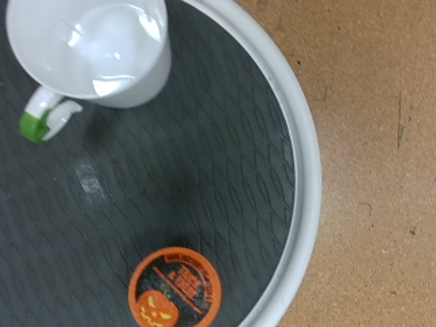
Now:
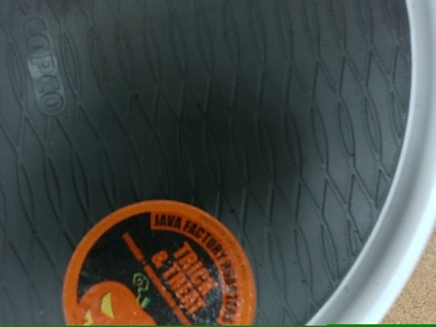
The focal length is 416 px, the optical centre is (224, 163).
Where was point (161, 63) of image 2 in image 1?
[154, 170]
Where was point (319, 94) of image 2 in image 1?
[244, 171]
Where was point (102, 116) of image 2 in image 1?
[127, 205]
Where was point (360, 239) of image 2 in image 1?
[281, 246]
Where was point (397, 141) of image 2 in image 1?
[291, 189]
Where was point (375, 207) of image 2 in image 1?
[286, 227]
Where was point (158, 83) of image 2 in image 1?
[155, 181]
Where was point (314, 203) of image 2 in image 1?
[252, 232]
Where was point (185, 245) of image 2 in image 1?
[183, 267]
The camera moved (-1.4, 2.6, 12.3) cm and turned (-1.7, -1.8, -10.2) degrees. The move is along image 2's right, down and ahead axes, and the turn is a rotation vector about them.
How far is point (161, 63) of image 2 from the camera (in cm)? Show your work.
In image 1: (154, 170)
Lens distortion: small
Without the rotation = (154, 170) rotated by (1.7, 1.8, 10.2) degrees = (168, 146)
Shift in y = 146 - 63 = 83 px
Pixels from centre = 146 - 163 = -17 px
Depth = (focal length * move down - pixels from centre * move ahead) / shift = (416 * 2.6 - (-17) * 12.3) / 83 = (1081.6 - (-209.1)) / 83 = 1290.7 / 83 = 15.6 cm
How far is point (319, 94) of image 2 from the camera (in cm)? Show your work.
In image 1: (244, 171)
Lens distortion: small
Without the rotation = (244, 171) rotated by (1.7, 1.8, 10.2) degrees = (256, 163)
Shift in y = 163 - 94 = 69 px
Pixels from centre = 163 - 163 = 0 px
Depth = (focal length * move down - pixels from centre * move ahead) / shift = (416 * 2.6 - 0 * 12.3) / 69 = (1081.6 - 0) / 69 = 1081.6 / 69 = 15.7 cm
